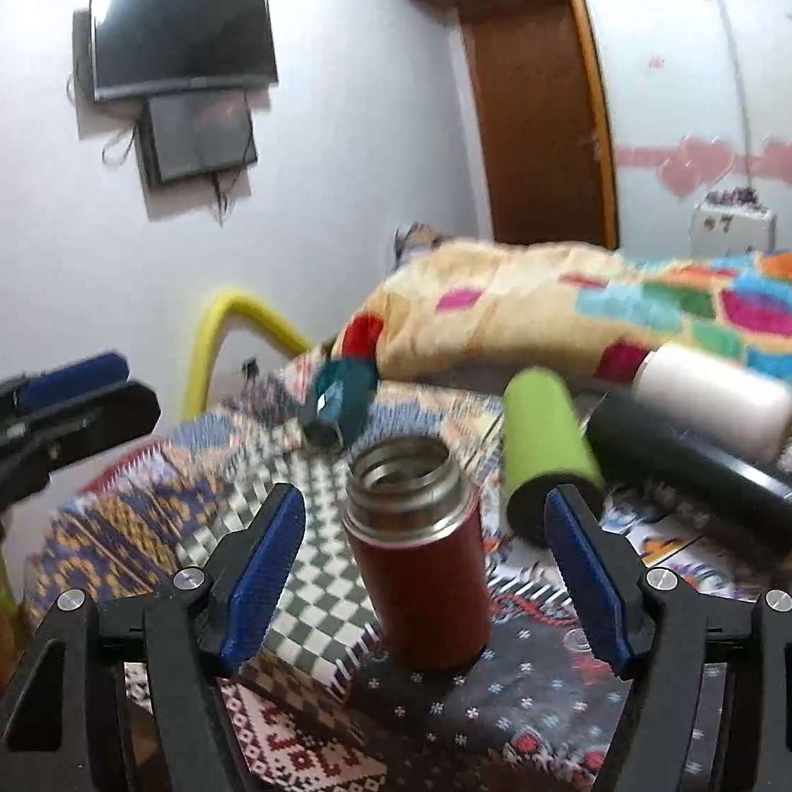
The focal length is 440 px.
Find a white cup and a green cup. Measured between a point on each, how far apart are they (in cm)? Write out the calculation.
White cup: at (717, 398), depth ≈ 27.1 cm
Green cup: at (548, 440), depth ≈ 28.1 cm
Gap across the image ≈ 13.8 cm
Depth gap = 28.1 − 27.1 = 1.0 cm
Straight-line distance = √(gap across the image² + depth gap²) = √(13.8² + 1.0²) = 13.8 cm
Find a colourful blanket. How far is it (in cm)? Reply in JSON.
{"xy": [717, 328], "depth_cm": 58.7}
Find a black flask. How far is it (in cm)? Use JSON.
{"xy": [703, 475], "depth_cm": 23.1}
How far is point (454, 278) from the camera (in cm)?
90.2
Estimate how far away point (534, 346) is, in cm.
62.4
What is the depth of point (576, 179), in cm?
239.1
